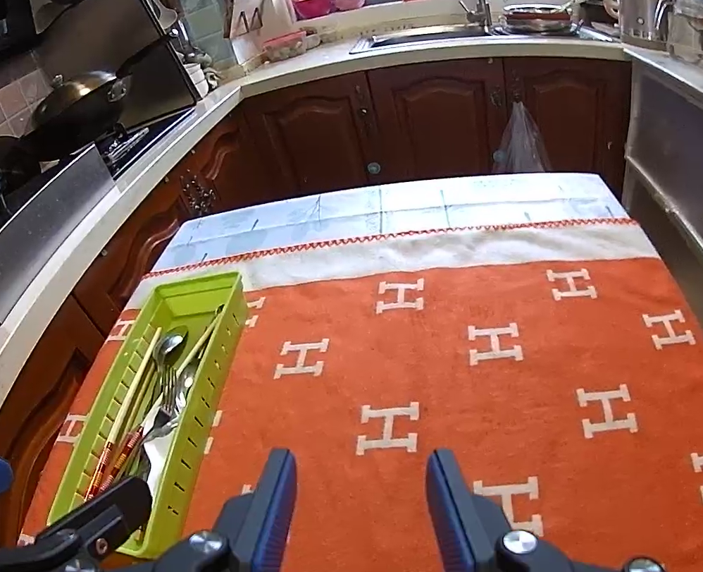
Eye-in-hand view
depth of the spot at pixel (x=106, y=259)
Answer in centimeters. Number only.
60.0

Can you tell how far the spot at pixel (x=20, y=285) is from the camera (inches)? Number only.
18.2

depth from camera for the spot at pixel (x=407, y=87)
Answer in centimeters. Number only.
107.4

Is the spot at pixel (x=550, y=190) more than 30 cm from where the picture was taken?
Yep

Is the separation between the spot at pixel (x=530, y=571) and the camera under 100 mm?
Yep

